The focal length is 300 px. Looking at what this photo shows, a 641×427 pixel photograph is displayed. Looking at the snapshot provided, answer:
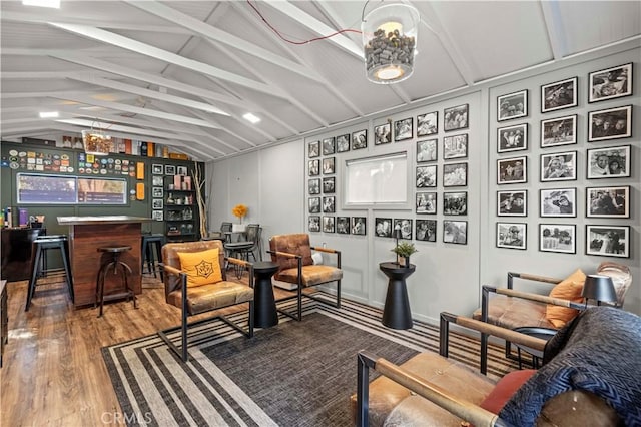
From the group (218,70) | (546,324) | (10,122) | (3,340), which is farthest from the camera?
(10,122)

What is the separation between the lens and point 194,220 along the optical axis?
26.3 feet

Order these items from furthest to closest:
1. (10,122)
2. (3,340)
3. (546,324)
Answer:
(10,122) → (3,340) → (546,324)

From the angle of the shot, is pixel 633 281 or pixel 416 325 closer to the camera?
pixel 633 281

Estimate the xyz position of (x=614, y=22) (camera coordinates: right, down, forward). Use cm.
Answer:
(211, -137, 215)

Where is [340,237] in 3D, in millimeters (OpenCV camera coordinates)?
(293, 353, 4500)

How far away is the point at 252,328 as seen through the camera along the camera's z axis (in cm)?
306

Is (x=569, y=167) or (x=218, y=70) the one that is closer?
(x=569, y=167)

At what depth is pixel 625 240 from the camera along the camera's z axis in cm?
231

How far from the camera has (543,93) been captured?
8.77 ft

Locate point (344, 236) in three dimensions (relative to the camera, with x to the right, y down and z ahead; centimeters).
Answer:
(35, 33, 445)

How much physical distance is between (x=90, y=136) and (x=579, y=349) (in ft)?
17.2

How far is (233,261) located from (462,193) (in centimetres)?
261

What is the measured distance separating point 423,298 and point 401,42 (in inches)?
107

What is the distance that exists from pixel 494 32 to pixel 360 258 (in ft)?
9.48

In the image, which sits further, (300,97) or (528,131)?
(300,97)

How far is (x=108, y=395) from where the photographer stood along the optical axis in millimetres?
2078

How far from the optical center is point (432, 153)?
11.2ft

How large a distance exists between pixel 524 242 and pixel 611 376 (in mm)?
2360

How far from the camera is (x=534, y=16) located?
221cm

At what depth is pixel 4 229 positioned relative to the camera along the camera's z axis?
203 inches

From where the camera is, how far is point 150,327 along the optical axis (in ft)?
10.8

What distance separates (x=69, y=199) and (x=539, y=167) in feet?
26.8
